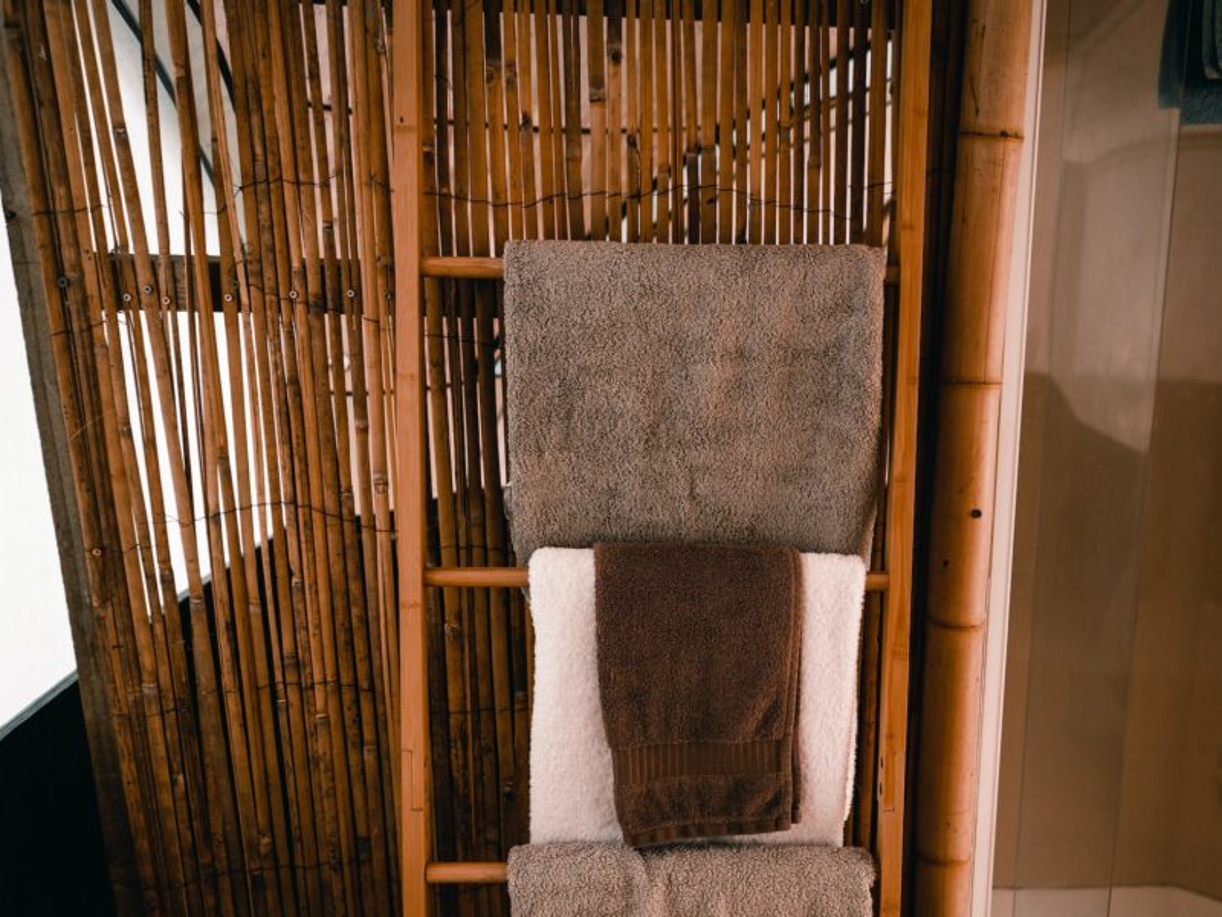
Camera-to-white towel near [584, 729] range?
112 centimetres

Give an estimate of the distance between the folded gray towel near [691, 395] and the white towel near [584, 729].
35 centimetres

how far the dark brown towel near [700, 685] from the ladder rung near [498, 266]
46 centimetres

Straight-line distance, the surface at [1047, 469] to the surface at [729, 181]?
48 centimetres

What is the distance between the camera and the surface at [703, 187]?
118 centimetres

